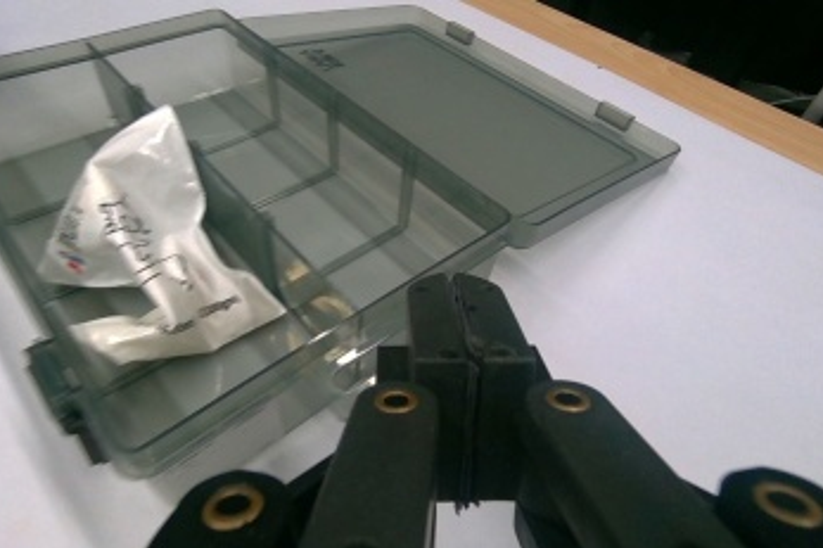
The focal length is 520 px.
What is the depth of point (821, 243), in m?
0.23
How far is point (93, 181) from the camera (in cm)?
16.1
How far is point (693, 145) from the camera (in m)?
0.28
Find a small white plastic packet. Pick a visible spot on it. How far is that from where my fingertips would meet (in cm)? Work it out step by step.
Where the fingertips would meet: pixel (445, 324), depth ≈ 11.2 cm
Small white plastic packet: pixel (126, 243), depth ≈ 15.3 cm
Forward = object depth - fingertip depth = 15.3 - 11.2 = 4.1 cm
Right of the fingertips ≈ -9.2 cm
Down from the fingertips ≈ -2.1 cm
Straight-line distance = √(forward² + right² + down²) = √(4.1² + (-9.2)² + (-2.1)²) = 10.3 cm
